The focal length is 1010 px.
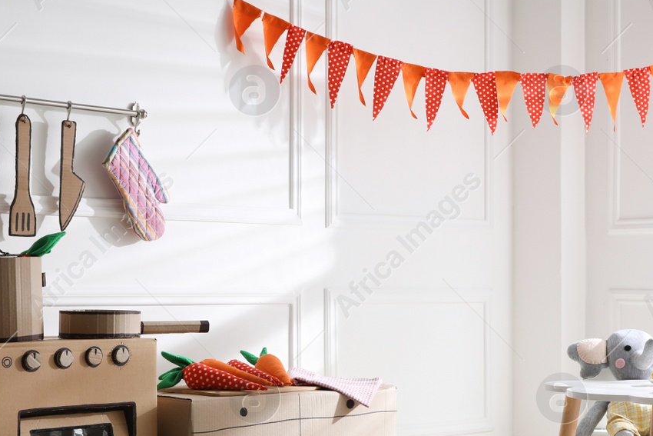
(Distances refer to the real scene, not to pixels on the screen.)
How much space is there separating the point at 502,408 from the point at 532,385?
15cm

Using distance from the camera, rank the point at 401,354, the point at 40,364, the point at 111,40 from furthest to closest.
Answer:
the point at 401,354 > the point at 111,40 > the point at 40,364

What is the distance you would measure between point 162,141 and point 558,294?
1.70 m

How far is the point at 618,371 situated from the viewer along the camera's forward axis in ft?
9.65

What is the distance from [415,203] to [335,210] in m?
0.40

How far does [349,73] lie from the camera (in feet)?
11.9

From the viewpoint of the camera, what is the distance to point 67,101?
2970 mm

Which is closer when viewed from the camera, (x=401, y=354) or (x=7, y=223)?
(x=7, y=223)

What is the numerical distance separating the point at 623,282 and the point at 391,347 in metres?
0.97

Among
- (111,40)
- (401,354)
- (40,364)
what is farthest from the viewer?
(401,354)

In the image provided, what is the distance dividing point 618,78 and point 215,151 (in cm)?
152

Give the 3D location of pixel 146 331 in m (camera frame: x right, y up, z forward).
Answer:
(-0.48, -0.30, 2.73)

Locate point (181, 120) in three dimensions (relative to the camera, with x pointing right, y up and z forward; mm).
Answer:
(-449, 304, 3224)

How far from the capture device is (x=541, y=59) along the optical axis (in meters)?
4.05

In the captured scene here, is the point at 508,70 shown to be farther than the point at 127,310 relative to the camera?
Yes

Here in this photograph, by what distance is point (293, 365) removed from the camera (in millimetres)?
3446

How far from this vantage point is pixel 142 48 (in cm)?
314

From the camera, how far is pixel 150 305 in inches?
123

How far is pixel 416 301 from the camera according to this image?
12.5 ft

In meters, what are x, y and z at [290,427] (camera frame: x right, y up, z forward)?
(-0.10, -0.58, 2.80)

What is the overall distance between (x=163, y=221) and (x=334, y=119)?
0.80 meters

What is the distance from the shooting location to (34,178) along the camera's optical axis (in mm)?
2920

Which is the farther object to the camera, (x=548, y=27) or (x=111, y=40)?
(x=548, y=27)
